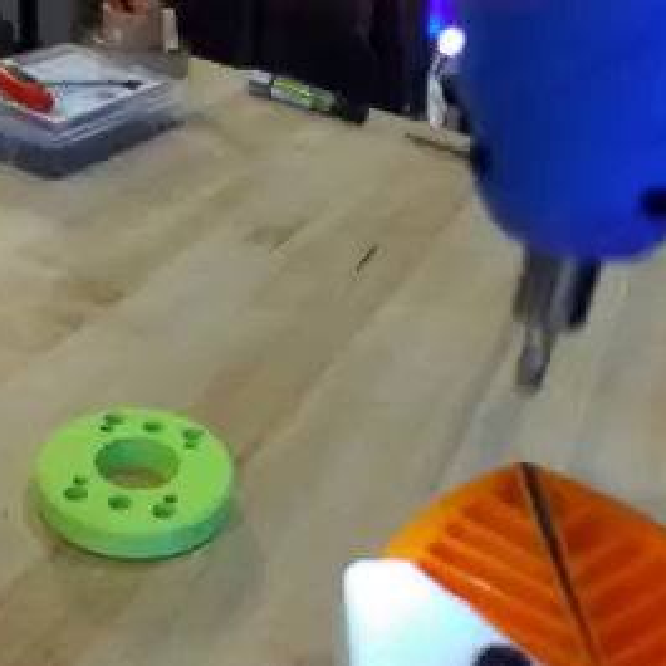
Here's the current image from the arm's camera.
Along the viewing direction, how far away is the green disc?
430 millimeters
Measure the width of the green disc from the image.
86 millimeters
